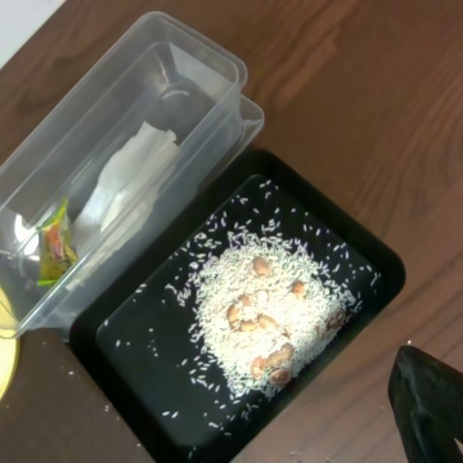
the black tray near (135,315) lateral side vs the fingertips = left
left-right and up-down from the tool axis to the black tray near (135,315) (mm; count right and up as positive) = (-46, -188)
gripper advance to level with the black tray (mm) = 282
